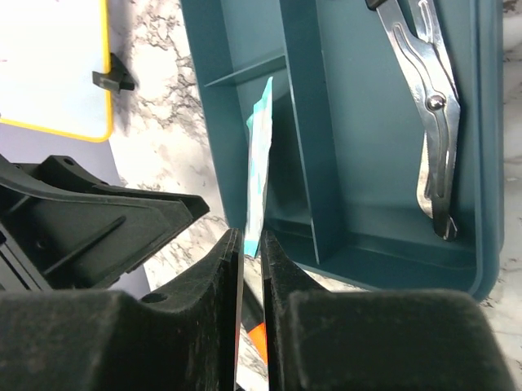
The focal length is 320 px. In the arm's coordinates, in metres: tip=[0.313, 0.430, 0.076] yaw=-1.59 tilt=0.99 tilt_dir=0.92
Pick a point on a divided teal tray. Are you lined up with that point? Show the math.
Divided teal tray: pixel (345, 216)
Going straight down, the gripper lands at: (330, 209)
Error right in the picture: about 0.011 m
Error up in the picture: about -0.001 m
Picture right, in the arm's axes = (cos(yaw), sin(yaw)) = (cos(-1.59), sin(-1.59)) = (-0.019, -1.000)
Picture up, in the arm's axes = (-sin(yaw), cos(yaw)) = (1.000, -0.019)
Move = error right * picture right + error up * picture up = 0.011 * (-0.019, -1.000) + (-0.001) * (1.000, -0.019) = (-0.001, -0.011) m
New position = tip + move = (0.313, 0.430) + (-0.001, -0.011) = (0.312, 0.419) m
Distance to move = sqrt((-0.001)^2 + (-0.011)^2) = 0.011 m
Lined up (within 0.02 m)? 0.011 < 0.02, so yes
